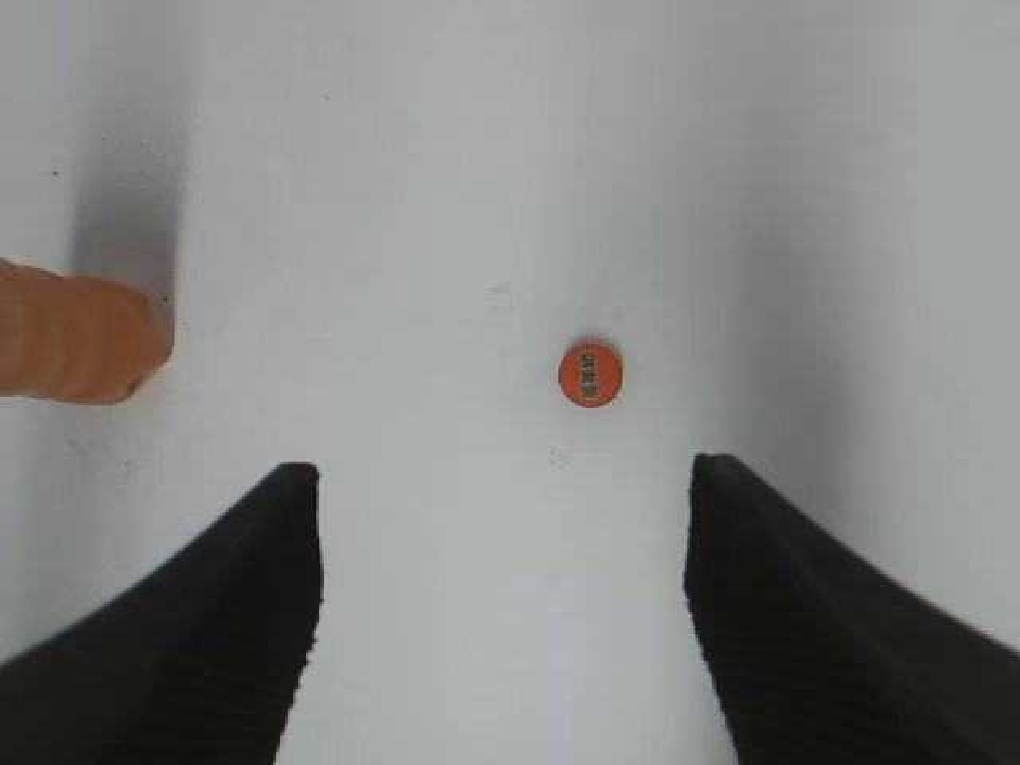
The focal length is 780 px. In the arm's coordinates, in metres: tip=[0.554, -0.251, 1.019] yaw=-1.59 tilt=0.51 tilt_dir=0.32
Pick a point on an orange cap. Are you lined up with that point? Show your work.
Orange cap: pixel (593, 367)
Spot straight below the gripper: (593, 437)
Error right in the picture ~ 0.000 m
Error up in the picture ~ 0.032 m
Picture right, in the arm's axes = (cos(yaw), sin(yaw)) = (cos(-1.59), sin(-1.59)) = (-0.019, -1.000)
Picture up, in the arm's axes = (-sin(yaw), cos(yaw)) = (1.000, -0.019)
Move = error right * picture right + error up * picture up = 0.000 * (-0.019, -1.000) + 0.032 * (1.000, -0.019) = (0.032, -0.001) m
Target = tip + move = (0.554, -0.251) + (0.032, -0.001) = (0.586, -0.252) m
Distance to move = sqrt(0.032**2 + (-0.001)**2) = 0.032 m
Lined up (within 0.02 m)? 0.032 >= 0.02, so no
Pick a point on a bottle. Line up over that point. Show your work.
Bottle: pixel (83, 338)
Spot straight below the gripper: (593, 437)
Error right in the picture ~ -0.222 m
Error up in the picture ~ 0.046 m
Picture right, in the arm's axes = (cos(yaw), sin(yaw)) = (cos(-1.59), sin(-1.59)) = (-0.019, -1.000)
Picture up, in the arm's axes = (-sin(yaw), cos(yaw)) = (1.000, -0.019)
Move = error right * picture right + error up * picture up = -0.222 * (-0.019, -1.000) + 0.046 * (1.000, -0.019) = (0.050, 0.221) m
Target = tip + move = (0.554, -0.251) + (0.050, 0.221) = (0.604, -0.030) m
Distance to move = sqrt(0.050**2 + 0.221**2) = 0.227 m
Lined up before moving (within 0.02 m)? 0.227 >= 0.02, so no
